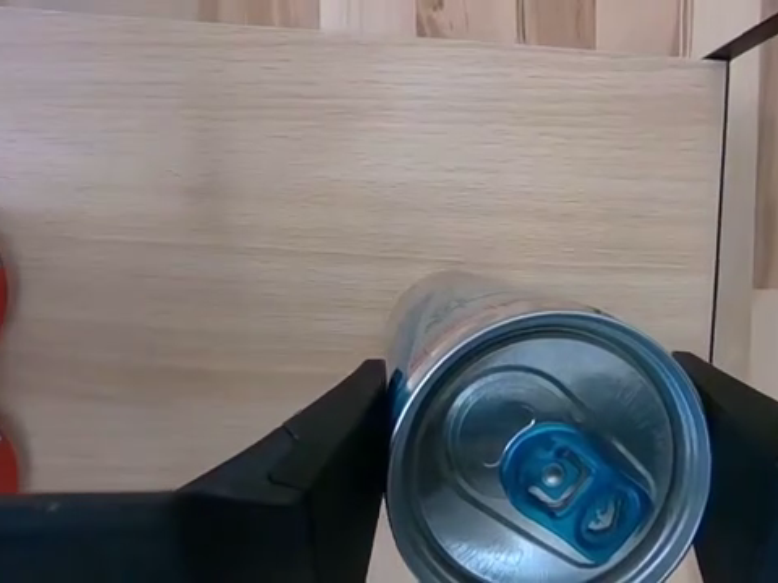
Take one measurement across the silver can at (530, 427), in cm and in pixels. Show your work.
True span ≈ 4.6 cm
Endpoints: (394, 427), (704, 427)
Apparent span = 704 − 394 = 310 px
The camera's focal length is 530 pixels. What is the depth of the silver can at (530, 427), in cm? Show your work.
Distance from the camera = focal length × true span / apparent span = 530 × 4.6 / 310 = 7.9 cm
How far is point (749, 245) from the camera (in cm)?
26.1
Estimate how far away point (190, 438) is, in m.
0.201
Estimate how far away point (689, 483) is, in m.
0.079
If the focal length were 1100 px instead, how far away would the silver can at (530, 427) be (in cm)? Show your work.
Distance from the camera = focal length × true span / apparent span = 1100 × 4.6 / 310 = 16.3 cm
